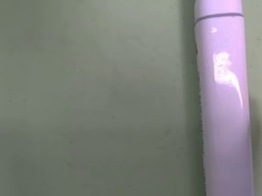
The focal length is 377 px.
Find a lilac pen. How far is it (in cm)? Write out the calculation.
Pixel: (225, 148)
Endpoints: (202, 122), (250, 119)
Size in the image = sqrt((250 - 202)^2 + (122 - 119)^2) = 48 px
True size: about 1.5 cm
Distance from the camera = focal length * true size / size in the image = 377 * 1.5 / 48 = 11.8 cm
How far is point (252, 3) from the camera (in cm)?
13.9
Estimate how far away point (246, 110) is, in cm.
12.5
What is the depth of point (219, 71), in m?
0.126
